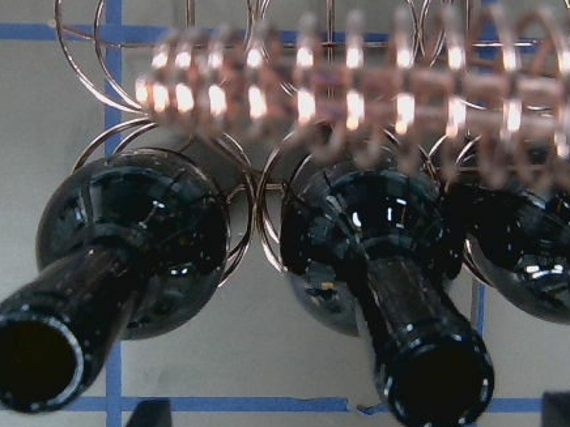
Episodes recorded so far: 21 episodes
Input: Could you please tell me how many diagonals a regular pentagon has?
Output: A regular pentagon has five diagonals.
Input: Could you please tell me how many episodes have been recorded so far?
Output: 21 episodes
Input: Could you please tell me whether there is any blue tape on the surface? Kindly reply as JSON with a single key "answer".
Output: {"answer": "yes"}
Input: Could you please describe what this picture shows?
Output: Dark glass bottles rest in a copper-coloured wire rack with a coiled wire bar, above a pale surface marked with blue lines.
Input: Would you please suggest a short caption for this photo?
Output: Dark bottles in a copper-coloured wire rack
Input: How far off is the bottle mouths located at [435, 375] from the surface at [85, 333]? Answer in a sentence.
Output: I'd say 8.1 centimetres.
